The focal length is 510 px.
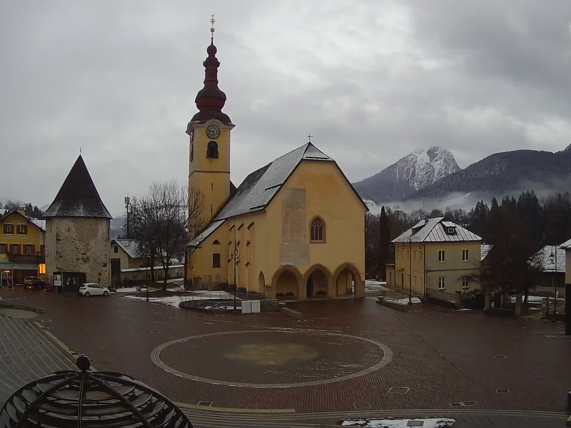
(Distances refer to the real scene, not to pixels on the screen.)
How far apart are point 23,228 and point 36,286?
9785 millimetres

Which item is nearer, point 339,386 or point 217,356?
point 339,386

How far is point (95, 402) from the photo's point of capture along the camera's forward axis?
308 inches

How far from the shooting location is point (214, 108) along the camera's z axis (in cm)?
5242

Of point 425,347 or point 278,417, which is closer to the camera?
point 278,417

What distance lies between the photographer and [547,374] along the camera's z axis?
1586 centimetres

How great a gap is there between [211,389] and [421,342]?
1029 centimetres

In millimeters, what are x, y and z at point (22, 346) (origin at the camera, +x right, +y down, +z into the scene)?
(-9812, 4956, 19252)

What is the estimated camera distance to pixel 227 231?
46501 millimetres

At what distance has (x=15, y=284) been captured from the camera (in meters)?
48.7

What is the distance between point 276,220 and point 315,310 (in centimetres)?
778

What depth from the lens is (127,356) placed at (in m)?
18.6

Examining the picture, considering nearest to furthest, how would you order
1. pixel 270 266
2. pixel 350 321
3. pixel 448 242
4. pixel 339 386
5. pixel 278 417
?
pixel 278 417, pixel 339 386, pixel 350 321, pixel 270 266, pixel 448 242

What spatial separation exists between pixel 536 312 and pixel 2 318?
31218 millimetres

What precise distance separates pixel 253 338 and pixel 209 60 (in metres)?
36.7

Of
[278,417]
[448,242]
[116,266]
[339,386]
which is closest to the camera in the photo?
[278,417]

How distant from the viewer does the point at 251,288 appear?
38.7m

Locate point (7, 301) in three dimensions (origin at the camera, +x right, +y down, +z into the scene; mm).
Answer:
(-17435, 5507, 32422)

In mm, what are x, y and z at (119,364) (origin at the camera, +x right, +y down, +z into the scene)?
(-5622, 5114, 17487)

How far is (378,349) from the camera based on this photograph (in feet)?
66.0

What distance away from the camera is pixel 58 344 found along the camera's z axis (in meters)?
19.4

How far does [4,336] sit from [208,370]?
31.2ft
